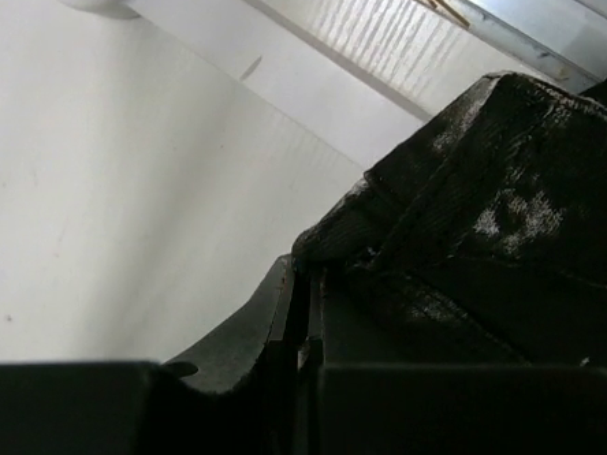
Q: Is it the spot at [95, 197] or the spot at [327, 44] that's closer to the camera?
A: The spot at [327, 44]
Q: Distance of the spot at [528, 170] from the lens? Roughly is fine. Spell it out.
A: One hundred fifty-one millimetres
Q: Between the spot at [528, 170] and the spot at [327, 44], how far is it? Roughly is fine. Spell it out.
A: One hundred three millimetres
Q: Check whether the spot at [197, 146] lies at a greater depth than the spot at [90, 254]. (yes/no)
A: No
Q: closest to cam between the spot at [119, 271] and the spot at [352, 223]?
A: The spot at [352, 223]
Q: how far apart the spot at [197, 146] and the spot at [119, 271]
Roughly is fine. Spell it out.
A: Eighty-five millimetres
